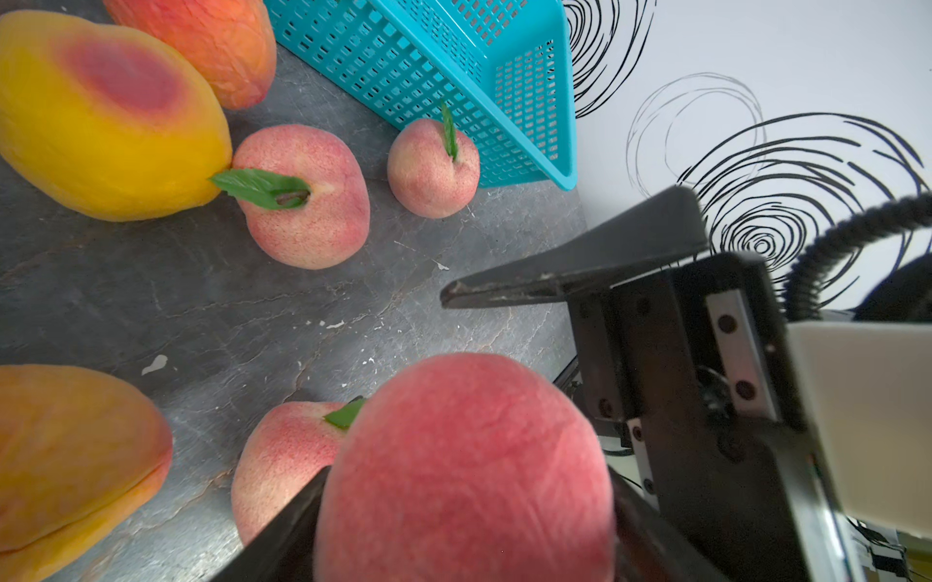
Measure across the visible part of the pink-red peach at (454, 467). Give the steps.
Real size: about 5.9 cm
Endpoints: (332, 467), (606, 467)
Size in the image = 606 - 332 = 274 px
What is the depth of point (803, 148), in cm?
47.2
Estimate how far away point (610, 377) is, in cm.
13.3
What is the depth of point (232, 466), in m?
0.185
